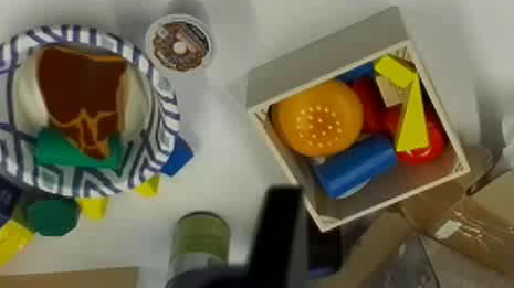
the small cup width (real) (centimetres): 4.8
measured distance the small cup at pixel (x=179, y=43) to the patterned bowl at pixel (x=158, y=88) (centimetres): 4.1
